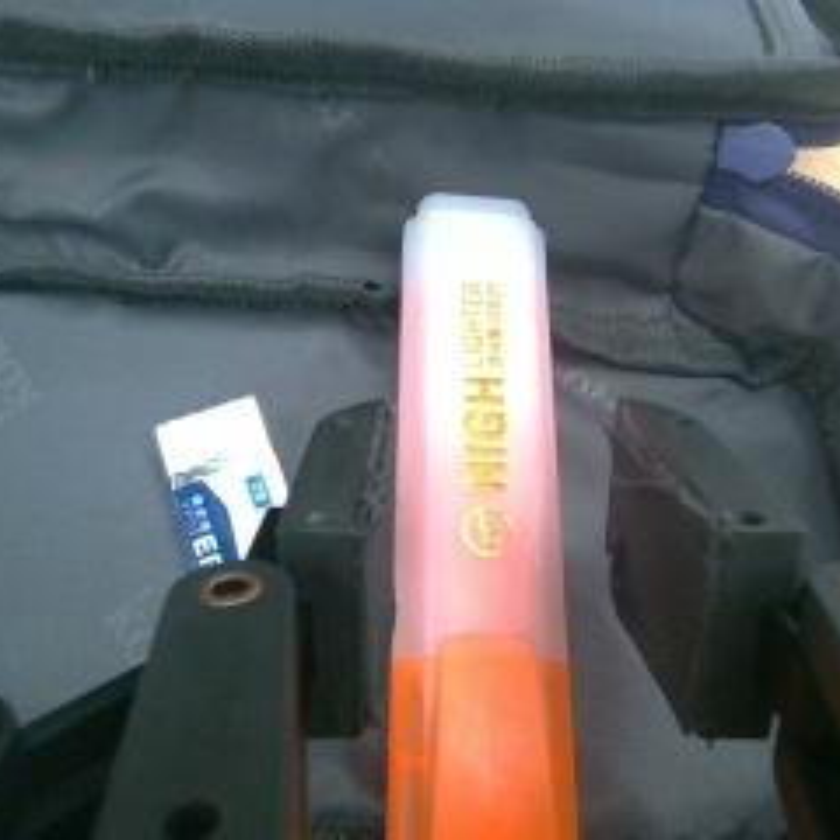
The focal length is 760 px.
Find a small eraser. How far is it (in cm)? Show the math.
Location: (218, 481)
Edges: (172, 494), (281, 468)
Apparent size = √((281 − 172)² + (494 − 468)²) = 112 px
True size ≈ 1.7 cm
Distance from the camera = focal length × true size ÷ apparent size = 760 × 1.7 ÷ 112 = 11.5 cm
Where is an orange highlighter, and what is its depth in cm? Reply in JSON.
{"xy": [477, 526], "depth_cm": 9.1}
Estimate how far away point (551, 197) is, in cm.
14.0
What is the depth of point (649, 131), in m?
0.133
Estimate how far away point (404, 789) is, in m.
0.080
